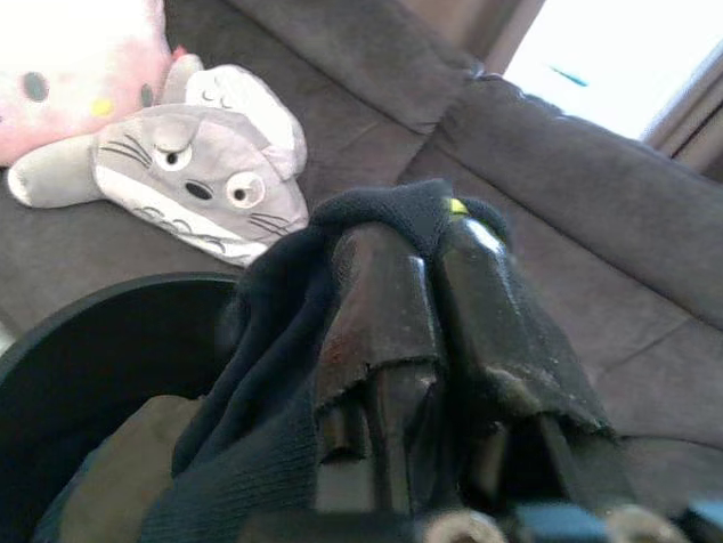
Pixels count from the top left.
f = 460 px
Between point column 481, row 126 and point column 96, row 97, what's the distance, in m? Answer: 0.721
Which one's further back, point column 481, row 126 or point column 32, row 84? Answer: point column 481, row 126
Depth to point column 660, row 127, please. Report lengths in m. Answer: 1.034
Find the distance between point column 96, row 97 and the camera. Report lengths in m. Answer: 0.779
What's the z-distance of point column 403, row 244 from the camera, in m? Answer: 0.078
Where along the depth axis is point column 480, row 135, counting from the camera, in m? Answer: 0.956
